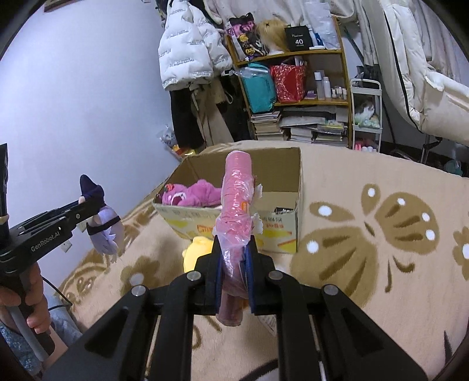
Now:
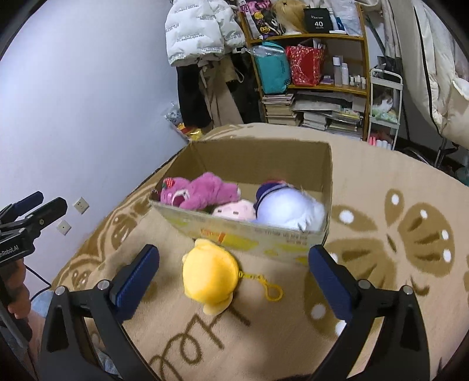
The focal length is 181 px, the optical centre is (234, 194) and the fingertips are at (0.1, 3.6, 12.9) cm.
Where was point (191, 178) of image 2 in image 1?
[188, 185]
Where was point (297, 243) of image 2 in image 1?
[275, 226]
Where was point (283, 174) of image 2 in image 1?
[265, 178]
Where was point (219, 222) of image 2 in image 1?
[212, 214]
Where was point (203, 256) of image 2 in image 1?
[200, 248]
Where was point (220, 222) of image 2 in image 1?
[212, 213]
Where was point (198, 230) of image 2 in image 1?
[195, 228]
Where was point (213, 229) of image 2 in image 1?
[207, 223]
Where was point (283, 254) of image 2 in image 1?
[268, 241]
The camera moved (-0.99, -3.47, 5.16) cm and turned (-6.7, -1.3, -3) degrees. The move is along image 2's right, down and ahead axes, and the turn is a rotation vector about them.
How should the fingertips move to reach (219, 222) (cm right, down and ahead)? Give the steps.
Match in image 1: (212, 214)
Lens distortion: small
Without the rotation = (212, 214) rotated by (6.7, 1.3, 3) degrees = (216, 192)
Parallax in y = 192 − 222 = -30 px
Pixels from centre = 192 − 194 = -2 px
Depth = (focal length × move down − pixels from centre × move ahead) ÷ parallax = (181 × (-3.47) − (-2) × 5.16) ÷ (-30) = (-628.07 − (-10.32)) ÷ (-30) = -617.75 ÷ (-30) = 20.6 cm
Right of the camera = (x − centre x) × depth ÷ focal length = (219 − 234) × 20.6 ÷ 181 = -1.7 cm
Down from the camera = (y − centre y) × depth ÷ focal length = (222 − 194) × 20.6 ÷ 181 = 3.2 cm
From the fingertips = (right, down, depth) − fingertips = (-1.7, 3.2, 20.6) − (0.1, 3.6, 12.9) = (-1.8, -0.4, 7.7) cm
Between the fingers? no
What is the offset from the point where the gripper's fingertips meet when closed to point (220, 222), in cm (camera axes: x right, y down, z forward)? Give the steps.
Match in image 1: (212, 213)
Lens distortion: small
Without the rotation = (212, 213) rotated by (6.7, 1.3, 3) degrees = (216, 191)
Parallax in y = 191 − 222 = -31 px
Pixels from centre = 191 − 194 = -3 px
Depth = (focal length × move down − pixels from centre × move ahead) ÷ parallax = (181 × (-3.47) − (-3) × 5.16) ÷ (-31) = (-628.07 − (-15.48)) ÷ (-31) = -612.59 ÷ (-31) = 19.8 cm
Right of the camera = (x − centre x) × depth ÷ focal length = (220 − 234) × 19.8 ÷ 181 = -1.5 cm
Down from the camera = (y − centre y) × depth ÷ focal length = (222 − 194) × 19.8 ÷ 181 = 3.1 cm
From the fingertips = (right, down, depth) − fingertips = (-1.5, 3.1, 19.8) − (0.1, 3.6, 12.9) = (-1.6, -0.5, 6.9) cm
Between the fingers? no
